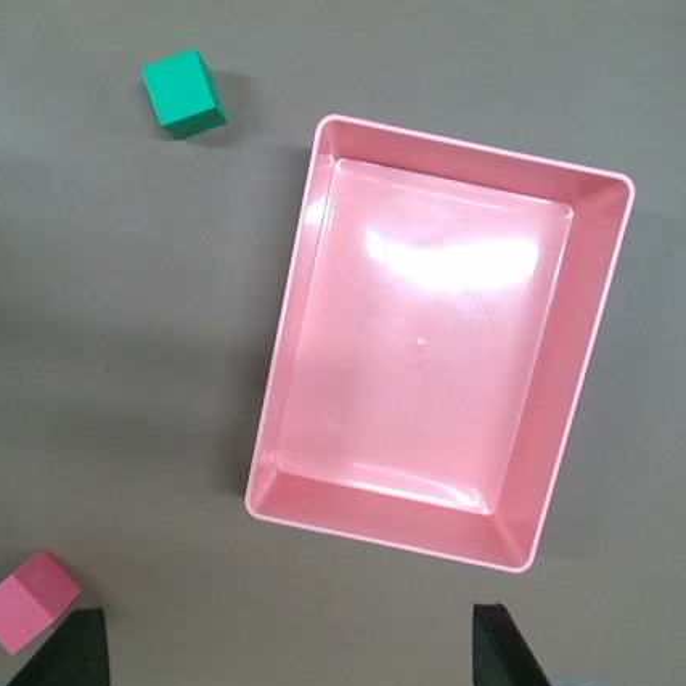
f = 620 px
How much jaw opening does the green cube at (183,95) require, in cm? 5.2 cm
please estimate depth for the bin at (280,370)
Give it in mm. 523 mm
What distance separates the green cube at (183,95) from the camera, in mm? 509 mm
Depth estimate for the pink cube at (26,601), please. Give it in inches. 22.9 in
